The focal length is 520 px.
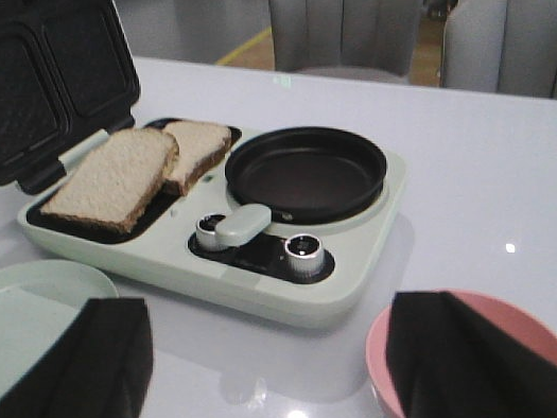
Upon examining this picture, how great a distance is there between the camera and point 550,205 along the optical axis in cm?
58.9

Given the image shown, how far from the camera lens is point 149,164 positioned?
0.524 meters

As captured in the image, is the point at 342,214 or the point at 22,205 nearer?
the point at 342,214

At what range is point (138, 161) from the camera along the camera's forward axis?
0.532 metres

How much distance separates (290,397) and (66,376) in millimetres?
339

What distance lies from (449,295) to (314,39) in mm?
1755

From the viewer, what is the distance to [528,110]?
782 millimetres

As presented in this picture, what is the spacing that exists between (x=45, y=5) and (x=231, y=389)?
1.409 feet

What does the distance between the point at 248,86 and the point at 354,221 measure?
20.08 inches

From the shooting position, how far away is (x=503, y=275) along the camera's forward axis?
501 millimetres

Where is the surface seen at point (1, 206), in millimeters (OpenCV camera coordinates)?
(-343, -3, 639)

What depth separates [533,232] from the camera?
552mm

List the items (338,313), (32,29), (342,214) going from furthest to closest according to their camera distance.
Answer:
1. (32,29)
2. (342,214)
3. (338,313)

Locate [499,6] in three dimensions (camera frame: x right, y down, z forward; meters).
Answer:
(0.483, -0.443, 1.160)

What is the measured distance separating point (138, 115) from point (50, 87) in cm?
28.7

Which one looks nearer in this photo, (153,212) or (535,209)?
(153,212)

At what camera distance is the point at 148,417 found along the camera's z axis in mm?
391

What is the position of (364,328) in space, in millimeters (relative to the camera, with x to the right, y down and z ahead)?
(73, 101, 454)

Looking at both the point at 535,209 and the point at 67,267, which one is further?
the point at 535,209

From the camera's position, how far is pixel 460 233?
0.555 metres

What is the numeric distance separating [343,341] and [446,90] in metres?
0.559

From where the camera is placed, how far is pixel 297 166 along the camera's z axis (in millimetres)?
574

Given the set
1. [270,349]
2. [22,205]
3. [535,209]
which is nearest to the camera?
[270,349]
